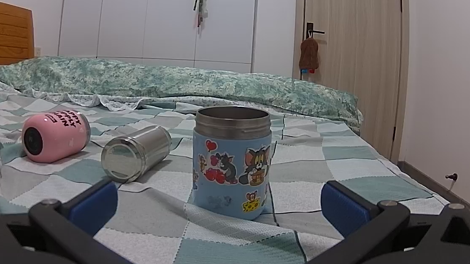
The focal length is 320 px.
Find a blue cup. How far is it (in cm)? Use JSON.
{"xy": [233, 162], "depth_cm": 30.0}
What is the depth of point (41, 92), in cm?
117.9
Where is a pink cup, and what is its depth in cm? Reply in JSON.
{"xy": [55, 137], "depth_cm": 45.4}
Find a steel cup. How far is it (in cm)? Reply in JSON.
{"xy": [135, 152], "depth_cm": 41.0}
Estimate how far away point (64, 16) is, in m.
2.571
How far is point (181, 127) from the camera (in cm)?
87.4
